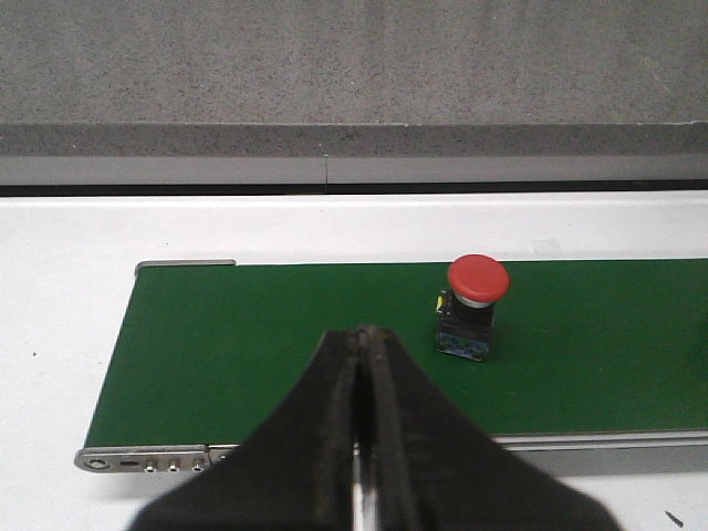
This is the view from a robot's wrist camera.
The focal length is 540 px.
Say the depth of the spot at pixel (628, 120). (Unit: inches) Estimated at 21.8 inches.
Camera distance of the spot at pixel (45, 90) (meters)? Around 0.565 meters.
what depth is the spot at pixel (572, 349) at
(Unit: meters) Estimated at 0.397 meters.
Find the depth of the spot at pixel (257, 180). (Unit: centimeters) Somewhere near 60.2 centimeters.
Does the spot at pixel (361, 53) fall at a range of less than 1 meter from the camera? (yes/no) yes
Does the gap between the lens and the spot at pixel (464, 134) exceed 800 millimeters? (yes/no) no
